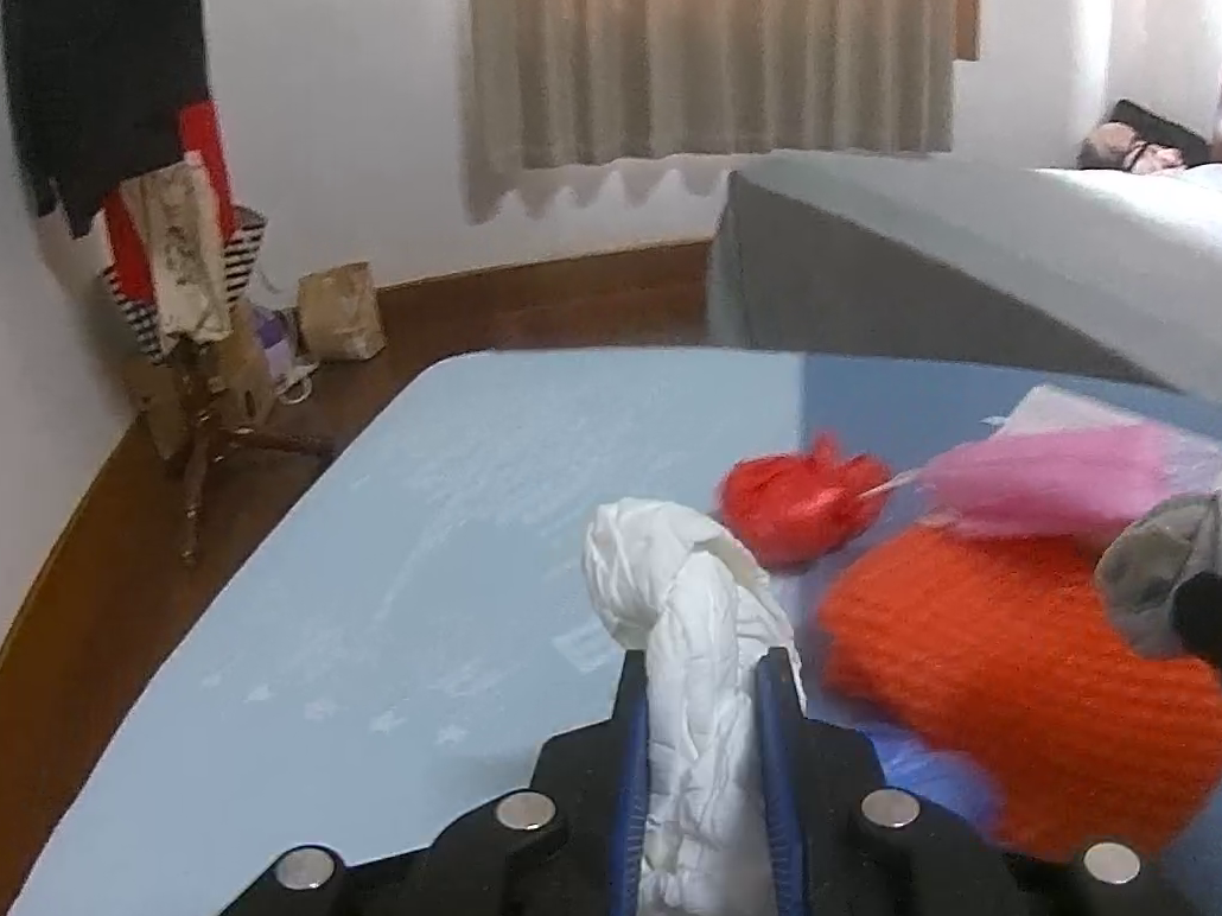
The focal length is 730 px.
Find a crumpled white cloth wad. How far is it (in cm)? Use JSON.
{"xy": [693, 685], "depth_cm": 11.5}
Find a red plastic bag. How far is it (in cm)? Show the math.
Pixel: (800, 500)
Opposite edges: (790, 454), (824, 554)
Size in pixels = sqrt((824 - 790)^2 + (554 - 454)^2) = 106 px
Real size ≈ 4.5 cm
Depth = focal length * real size / size in pixels = 730 * 4.5 / 106 = 31.0 cm
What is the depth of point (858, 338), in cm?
125.0
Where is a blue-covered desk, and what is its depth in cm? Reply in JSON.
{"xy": [420, 529], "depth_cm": 33.8}
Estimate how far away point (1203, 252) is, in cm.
109.7
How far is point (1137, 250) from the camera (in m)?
1.02
